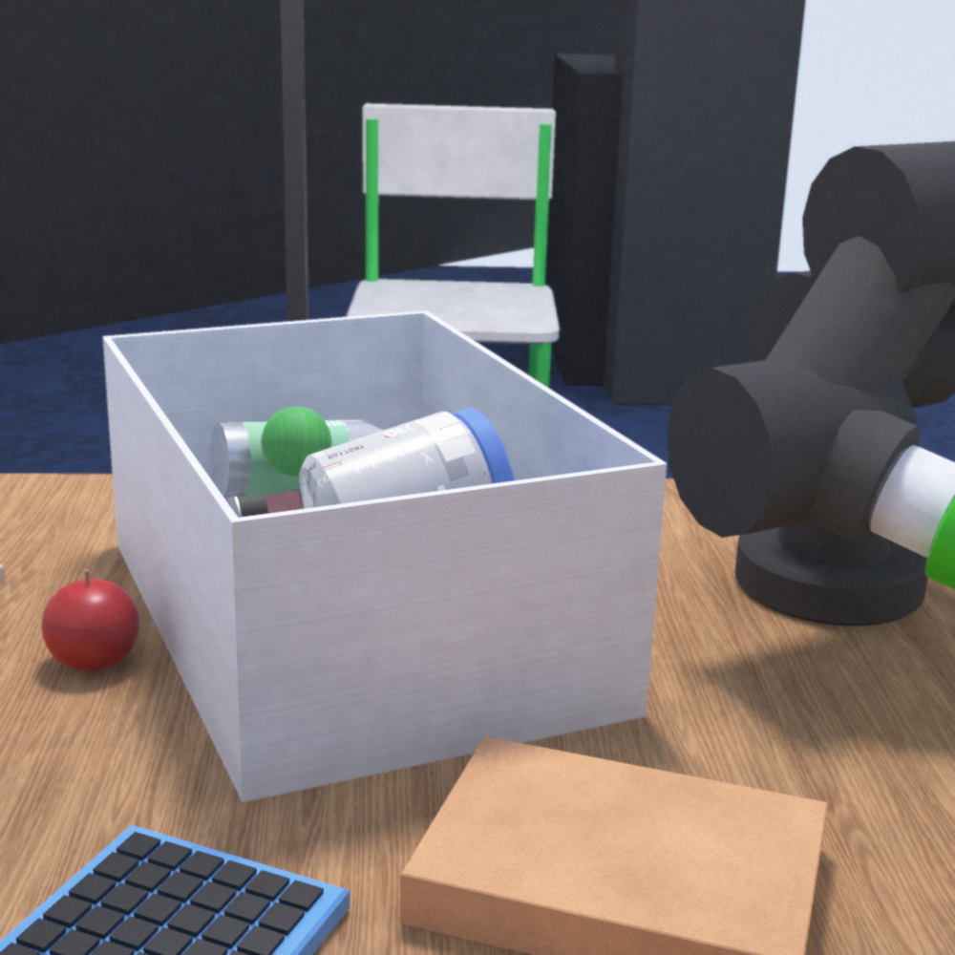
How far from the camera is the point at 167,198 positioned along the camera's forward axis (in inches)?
179.44

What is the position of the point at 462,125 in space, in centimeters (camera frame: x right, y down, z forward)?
(-3.2, -77.2, 307.8)

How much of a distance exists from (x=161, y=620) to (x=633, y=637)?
32.7 centimetres

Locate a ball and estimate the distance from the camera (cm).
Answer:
(293,438), 90.2 cm

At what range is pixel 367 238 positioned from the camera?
3159 mm

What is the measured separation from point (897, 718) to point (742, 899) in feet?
0.875

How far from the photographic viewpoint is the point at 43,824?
76.0cm

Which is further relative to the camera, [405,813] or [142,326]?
[142,326]

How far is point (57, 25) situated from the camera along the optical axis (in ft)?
13.569

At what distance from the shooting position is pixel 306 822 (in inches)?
30.27

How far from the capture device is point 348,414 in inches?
45.13

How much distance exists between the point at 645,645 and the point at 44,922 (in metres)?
0.384

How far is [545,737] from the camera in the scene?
0.858 metres

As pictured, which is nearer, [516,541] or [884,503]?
[516,541]

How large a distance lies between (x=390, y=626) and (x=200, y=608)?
0.406 feet

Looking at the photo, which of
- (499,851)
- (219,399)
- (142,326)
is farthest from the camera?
(142,326)

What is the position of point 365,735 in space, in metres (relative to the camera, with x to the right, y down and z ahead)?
(-0.064, 0.148, 0.803)

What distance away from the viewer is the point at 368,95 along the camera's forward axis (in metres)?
5.025
